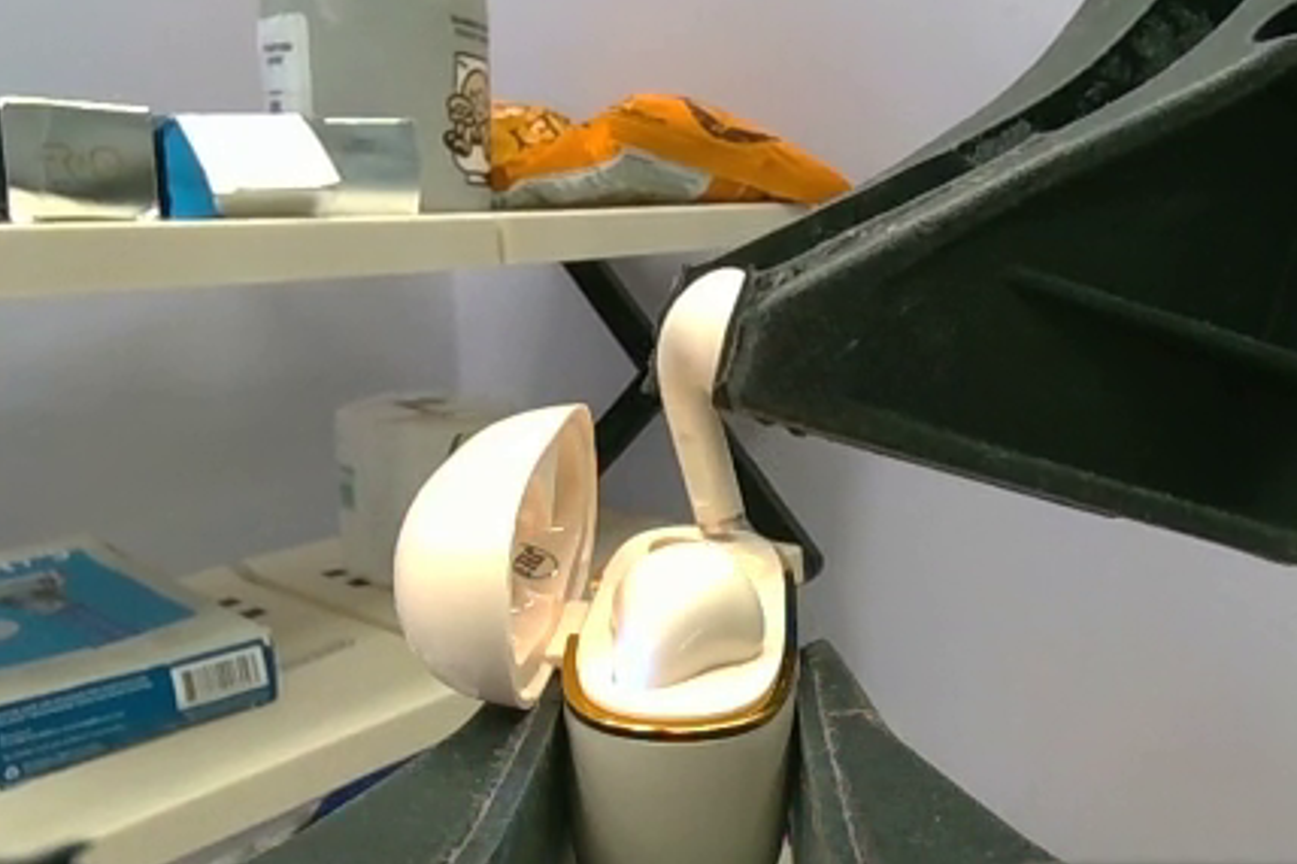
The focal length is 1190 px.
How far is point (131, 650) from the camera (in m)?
0.488
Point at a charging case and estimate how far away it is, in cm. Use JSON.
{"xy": [507, 604], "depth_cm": 10.5}
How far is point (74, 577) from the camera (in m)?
0.568
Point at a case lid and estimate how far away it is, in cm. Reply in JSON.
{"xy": [495, 544], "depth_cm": 10.7}
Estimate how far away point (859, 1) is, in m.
0.724
